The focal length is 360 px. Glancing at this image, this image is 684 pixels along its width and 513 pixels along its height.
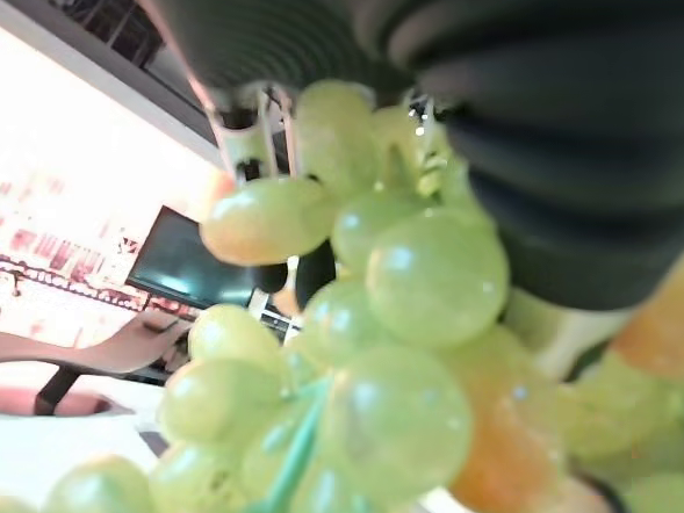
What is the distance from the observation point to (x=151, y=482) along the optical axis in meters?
0.065

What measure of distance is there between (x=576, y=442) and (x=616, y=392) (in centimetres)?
4.4

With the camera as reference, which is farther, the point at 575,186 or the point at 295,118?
the point at 295,118

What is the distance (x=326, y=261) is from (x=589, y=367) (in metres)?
0.056

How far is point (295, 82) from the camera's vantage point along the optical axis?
2.58 inches

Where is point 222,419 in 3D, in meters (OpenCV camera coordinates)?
(-0.022, 0.030, 0.064)

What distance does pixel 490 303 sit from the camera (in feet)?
0.167

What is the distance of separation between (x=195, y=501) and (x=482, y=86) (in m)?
0.078

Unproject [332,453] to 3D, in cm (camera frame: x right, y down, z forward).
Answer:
(-0.1, 3.2, 5.6)

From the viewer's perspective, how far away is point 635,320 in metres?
0.067

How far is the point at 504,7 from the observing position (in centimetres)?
3.9

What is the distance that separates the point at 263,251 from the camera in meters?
0.078

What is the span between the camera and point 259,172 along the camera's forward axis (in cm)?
9.0

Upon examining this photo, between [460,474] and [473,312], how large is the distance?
26 millimetres

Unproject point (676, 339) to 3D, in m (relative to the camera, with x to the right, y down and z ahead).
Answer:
(0.064, 0.016, 0.067)

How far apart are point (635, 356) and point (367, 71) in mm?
76

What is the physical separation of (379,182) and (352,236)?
14mm

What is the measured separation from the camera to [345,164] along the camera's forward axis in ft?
0.239

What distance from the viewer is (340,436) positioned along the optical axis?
2.17 inches
